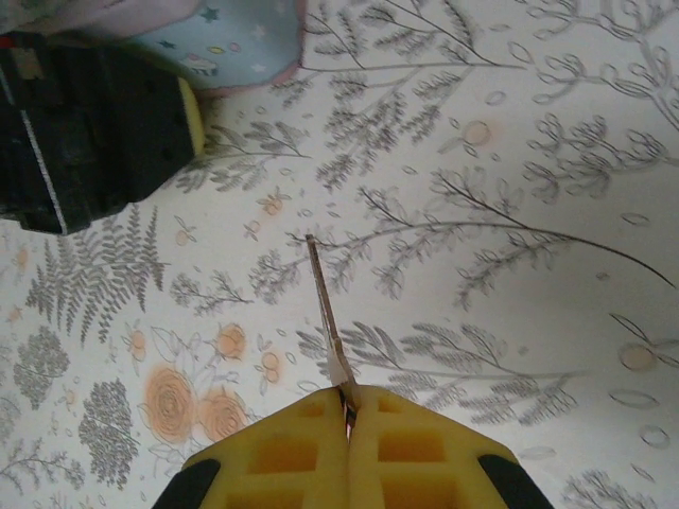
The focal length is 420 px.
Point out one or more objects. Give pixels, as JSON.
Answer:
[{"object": "key", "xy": [326, 308]}]

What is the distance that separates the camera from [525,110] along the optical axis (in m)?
0.143

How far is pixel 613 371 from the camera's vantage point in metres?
0.126

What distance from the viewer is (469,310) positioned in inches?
5.84

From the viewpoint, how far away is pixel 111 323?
253mm

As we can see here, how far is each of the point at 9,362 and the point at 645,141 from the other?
0.413m

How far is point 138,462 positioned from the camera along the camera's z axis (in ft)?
0.760

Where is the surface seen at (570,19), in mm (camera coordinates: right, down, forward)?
(77, -79, 138)

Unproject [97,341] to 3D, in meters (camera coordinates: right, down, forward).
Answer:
(-0.155, 0.056, 0.259)

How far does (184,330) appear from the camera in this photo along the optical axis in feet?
0.724

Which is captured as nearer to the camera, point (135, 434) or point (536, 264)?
point (536, 264)

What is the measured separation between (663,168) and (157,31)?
0.178m

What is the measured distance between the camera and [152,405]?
0.753 ft

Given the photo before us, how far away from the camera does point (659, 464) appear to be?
119 mm

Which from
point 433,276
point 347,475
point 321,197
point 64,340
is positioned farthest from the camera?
point 64,340

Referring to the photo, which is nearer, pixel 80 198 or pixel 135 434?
pixel 80 198

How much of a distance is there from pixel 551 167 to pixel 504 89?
0.033 m

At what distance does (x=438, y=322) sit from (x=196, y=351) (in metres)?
0.130
